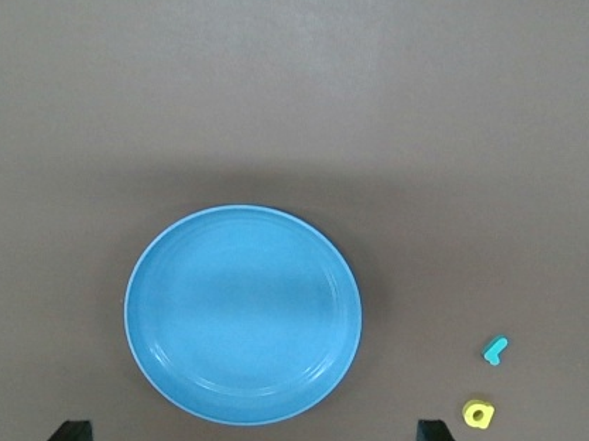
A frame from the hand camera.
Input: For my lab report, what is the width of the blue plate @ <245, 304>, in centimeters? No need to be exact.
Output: Roughly 20 cm
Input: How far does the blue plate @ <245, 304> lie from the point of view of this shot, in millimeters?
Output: Roughly 477 mm
